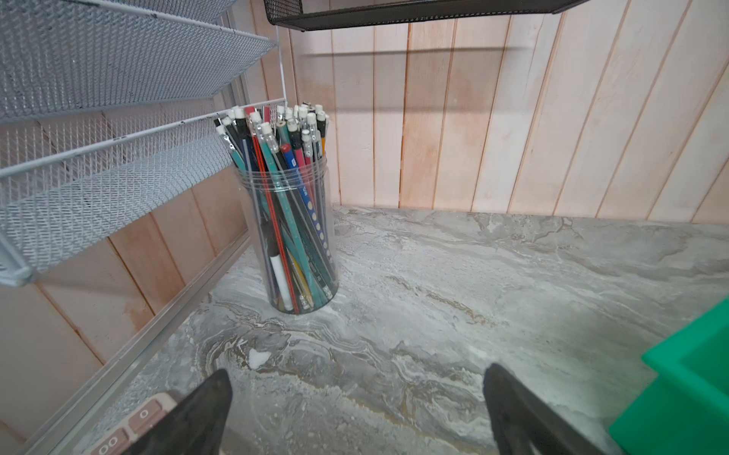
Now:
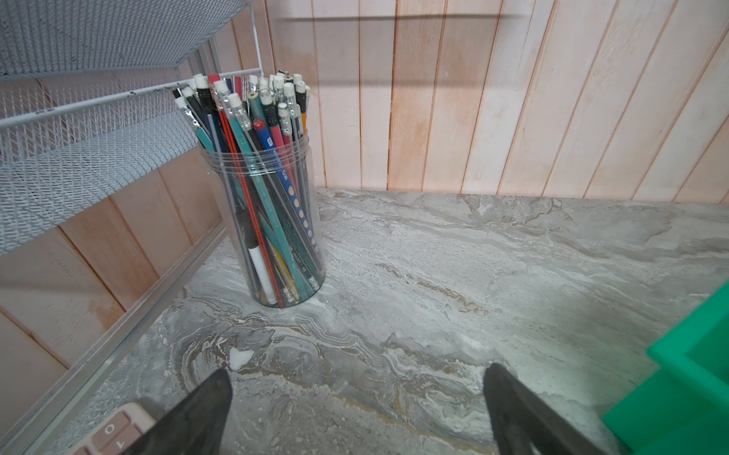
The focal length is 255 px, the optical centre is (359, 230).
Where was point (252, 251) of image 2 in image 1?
[273, 260]
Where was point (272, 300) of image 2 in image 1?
[289, 307]
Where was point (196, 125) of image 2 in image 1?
[232, 148]
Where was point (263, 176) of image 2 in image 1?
[286, 192]
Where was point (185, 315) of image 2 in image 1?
[210, 318]
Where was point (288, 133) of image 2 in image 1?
[309, 155]
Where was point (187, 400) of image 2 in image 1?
on the gripper
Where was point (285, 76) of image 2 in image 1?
[308, 107]
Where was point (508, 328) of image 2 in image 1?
[515, 340]
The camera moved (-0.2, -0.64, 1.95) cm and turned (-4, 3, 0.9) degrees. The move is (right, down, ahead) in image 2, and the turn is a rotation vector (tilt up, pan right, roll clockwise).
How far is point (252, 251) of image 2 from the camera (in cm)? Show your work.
In image 1: (273, 260)
Lens distortion: small
With the camera's turn undone = (273, 260) rotated by (4, -3, -0.9) degrees = (259, 244)
Parallax in x = 259 - 252 = 7 px, too small to triangulate
Depth ~ 21.9 cm
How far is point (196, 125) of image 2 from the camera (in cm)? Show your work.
In image 1: (232, 148)
Lens distortion: small
With the camera's turn undone = (232, 148) rotated by (4, -3, -0.9) degrees = (210, 127)
Parallax in x = 210 - 196 = 14 px
Pixels from centre = 210 - 359 = -149 px
Depth = (focal length * move right - pixels from centre * move ahead) / parallax = (255 * (-0.2) - (-149) * 1.95) / 14 = (-51 - (-290.55)) / 14 = 239.55 / 14 = 17.1 cm
